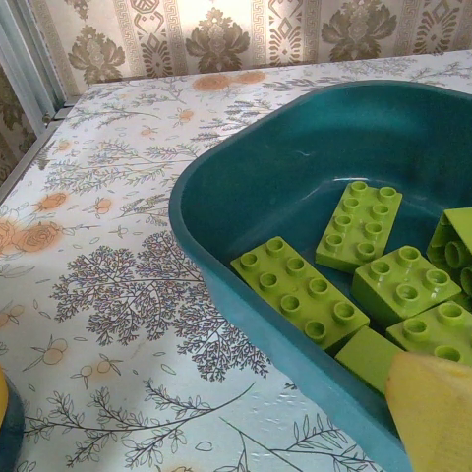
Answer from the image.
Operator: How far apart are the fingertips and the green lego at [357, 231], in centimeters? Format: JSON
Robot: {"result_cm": 14.7}
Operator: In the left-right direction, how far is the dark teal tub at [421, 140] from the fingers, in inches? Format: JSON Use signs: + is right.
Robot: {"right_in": 4.9}
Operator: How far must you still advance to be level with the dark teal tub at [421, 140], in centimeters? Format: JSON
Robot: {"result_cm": 13.9}
